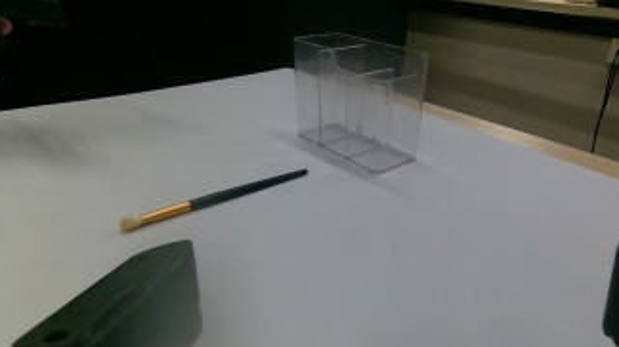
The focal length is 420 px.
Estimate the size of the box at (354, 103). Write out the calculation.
Actual span: about 11.9 cm
Endpoints: (348, 159), (363, 40)
Apparent span = sqrt((363 - 348)^2 + (159 - 40)^2) = 120 px
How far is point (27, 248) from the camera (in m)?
0.273
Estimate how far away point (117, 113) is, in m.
0.492
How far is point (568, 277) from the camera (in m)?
0.266
